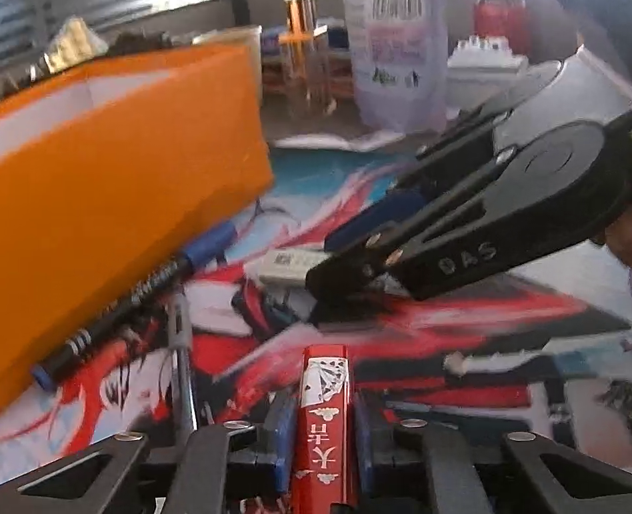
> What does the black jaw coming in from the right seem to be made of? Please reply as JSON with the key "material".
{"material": "plastic"}
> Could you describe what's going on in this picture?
A slim item with pale markings is held between dark gripper fingers at the bottom, above a surface with a colourful, graphic pattern. A second gripper-like device reaches in from the right towards a small pale object, while pens lie beside an orange box on the left. Various containers stand blurred in the background.
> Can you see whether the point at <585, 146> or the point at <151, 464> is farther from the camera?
point at <585, 146>
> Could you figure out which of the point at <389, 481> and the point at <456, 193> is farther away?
point at <456, 193>
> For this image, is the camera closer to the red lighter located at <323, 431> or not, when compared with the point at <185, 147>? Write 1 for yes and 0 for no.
1
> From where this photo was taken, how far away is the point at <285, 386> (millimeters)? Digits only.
193
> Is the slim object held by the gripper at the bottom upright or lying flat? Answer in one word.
Upright
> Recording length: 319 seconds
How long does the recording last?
The recording lasts 319 seconds.
